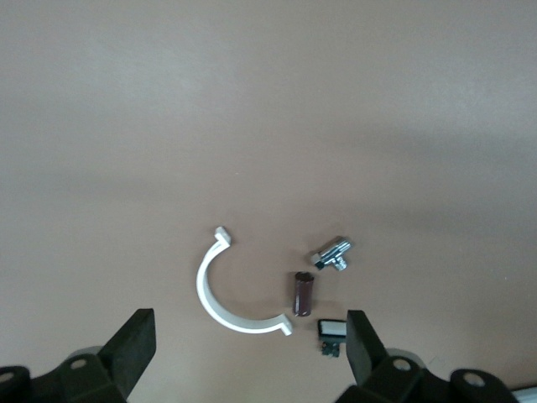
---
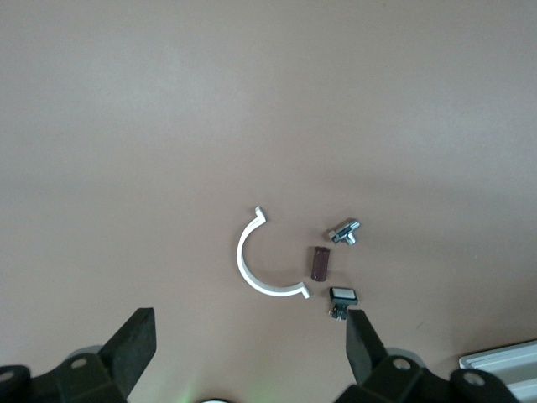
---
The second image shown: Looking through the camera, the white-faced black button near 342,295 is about 24.5 in away.
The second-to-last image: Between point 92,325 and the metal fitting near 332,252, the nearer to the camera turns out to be the metal fitting near 332,252.
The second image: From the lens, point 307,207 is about 24.1 in away.
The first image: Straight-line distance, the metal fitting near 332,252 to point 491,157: 9.8 in.
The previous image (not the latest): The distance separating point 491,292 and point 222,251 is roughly 16.3 in.
